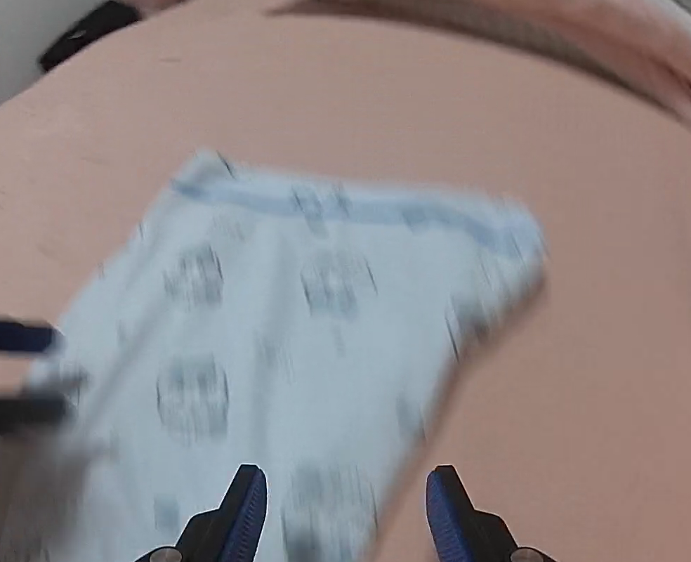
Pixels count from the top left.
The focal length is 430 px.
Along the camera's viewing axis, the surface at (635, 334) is 20cm out.
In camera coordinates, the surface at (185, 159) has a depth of 34cm.
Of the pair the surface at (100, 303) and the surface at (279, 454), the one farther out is the surface at (100, 303).
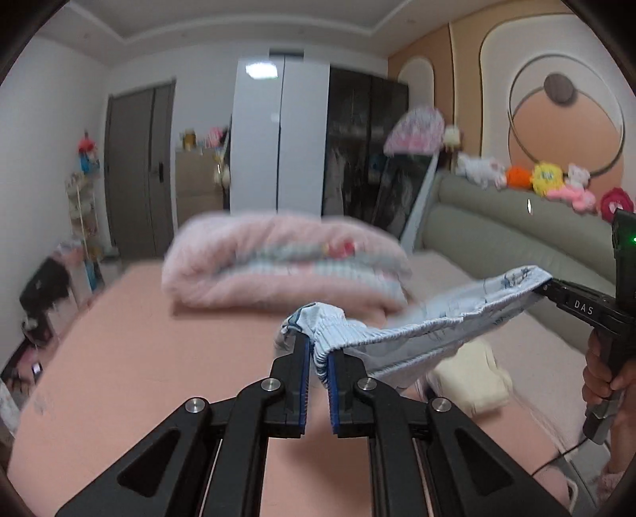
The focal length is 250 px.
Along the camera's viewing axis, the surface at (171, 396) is 48cm out.
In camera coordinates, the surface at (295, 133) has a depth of 177cm.
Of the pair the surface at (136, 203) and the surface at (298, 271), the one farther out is the surface at (136, 203).
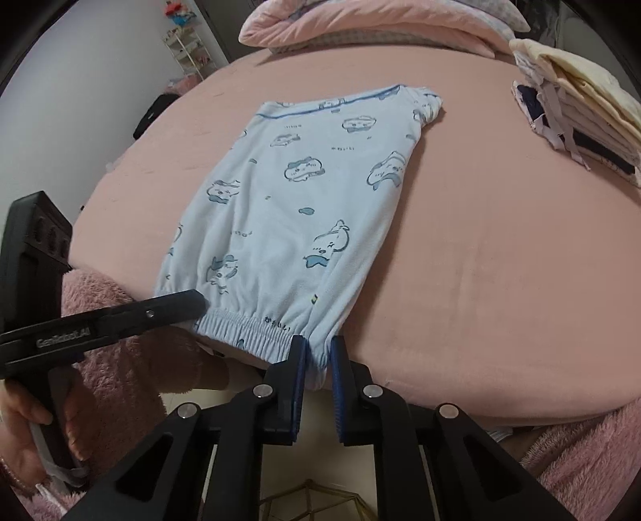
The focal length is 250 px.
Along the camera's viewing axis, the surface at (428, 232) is 18cm out.
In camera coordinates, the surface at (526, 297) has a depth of 13cm.
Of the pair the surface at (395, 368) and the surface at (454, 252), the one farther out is the surface at (454, 252).
